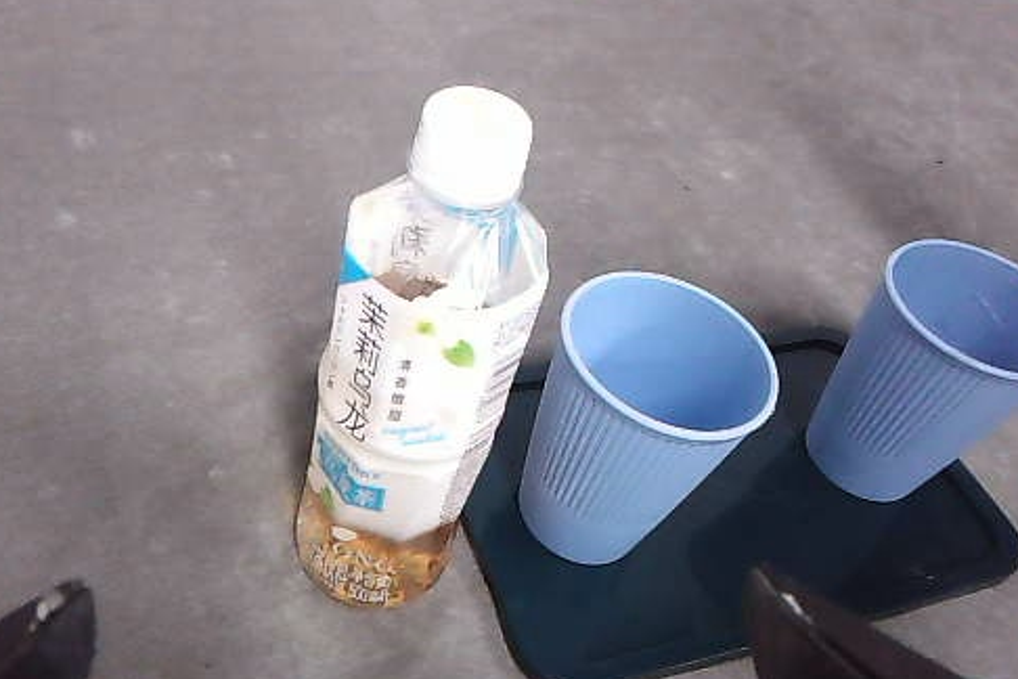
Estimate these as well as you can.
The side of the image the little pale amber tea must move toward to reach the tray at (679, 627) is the right.
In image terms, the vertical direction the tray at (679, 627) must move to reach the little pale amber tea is up.
